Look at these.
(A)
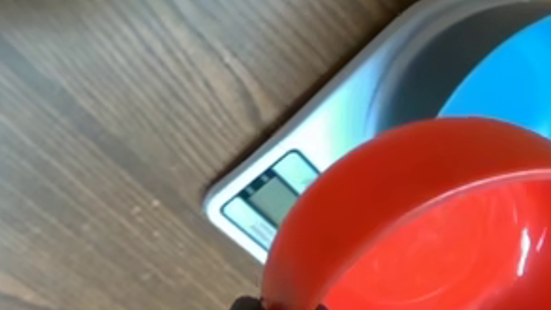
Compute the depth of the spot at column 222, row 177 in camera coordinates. Approximately 338 millimetres.
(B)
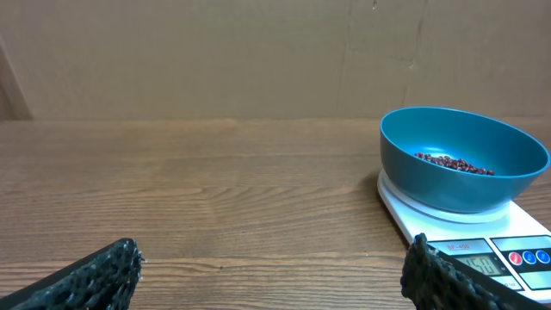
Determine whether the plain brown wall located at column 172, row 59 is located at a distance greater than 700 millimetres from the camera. Nope.
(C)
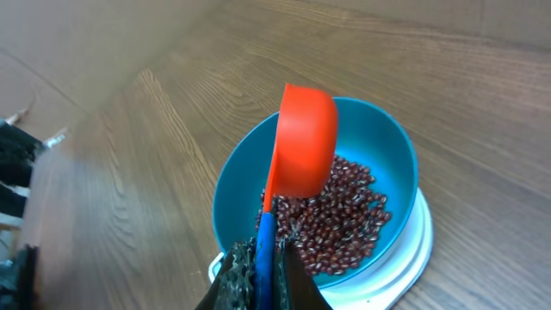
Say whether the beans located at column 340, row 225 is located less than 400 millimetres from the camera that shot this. Yep.
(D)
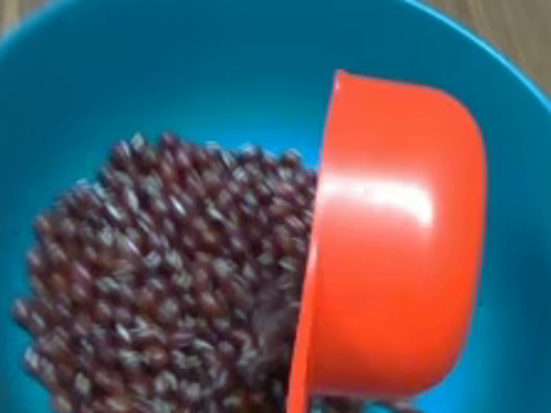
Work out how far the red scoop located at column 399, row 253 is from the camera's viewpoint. Approximately 133 millimetres.
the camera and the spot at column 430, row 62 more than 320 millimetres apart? Nope.
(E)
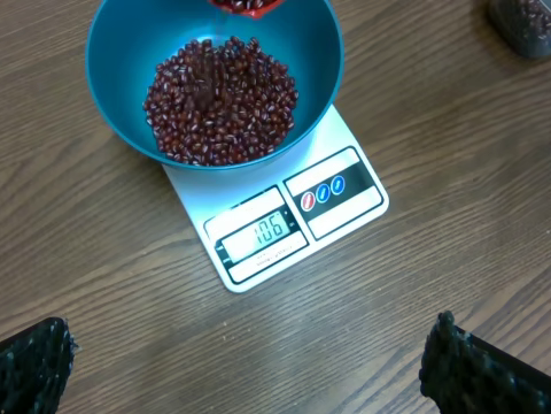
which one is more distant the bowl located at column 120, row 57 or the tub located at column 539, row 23 The tub.
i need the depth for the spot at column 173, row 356 Approximately 285 millimetres.
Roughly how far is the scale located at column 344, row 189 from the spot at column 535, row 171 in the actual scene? Approximately 181 millimetres.
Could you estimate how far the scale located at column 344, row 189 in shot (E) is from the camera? Approximately 312 millimetres.
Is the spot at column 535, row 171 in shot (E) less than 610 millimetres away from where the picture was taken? Yep.
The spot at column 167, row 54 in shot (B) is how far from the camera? Approximately 545 millimetres.
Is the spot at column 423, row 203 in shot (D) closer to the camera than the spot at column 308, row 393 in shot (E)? Yep.
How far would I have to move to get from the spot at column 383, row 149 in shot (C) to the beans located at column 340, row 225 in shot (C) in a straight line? Approximately 76 millimetres.
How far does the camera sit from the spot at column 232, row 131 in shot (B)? Approximately 543 millimetres.
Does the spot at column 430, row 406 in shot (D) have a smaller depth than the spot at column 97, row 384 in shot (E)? Yep.
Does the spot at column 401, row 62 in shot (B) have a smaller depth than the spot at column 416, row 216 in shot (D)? Nope.
